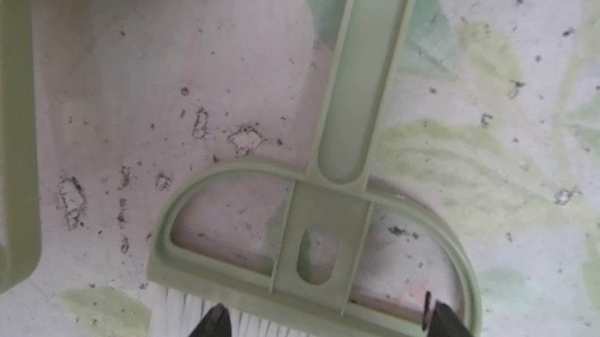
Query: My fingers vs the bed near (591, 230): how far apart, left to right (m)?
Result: I can't answer that: there isn't a bed in the photo.
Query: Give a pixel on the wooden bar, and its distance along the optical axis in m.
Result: I don't see any wooden bar in this image.
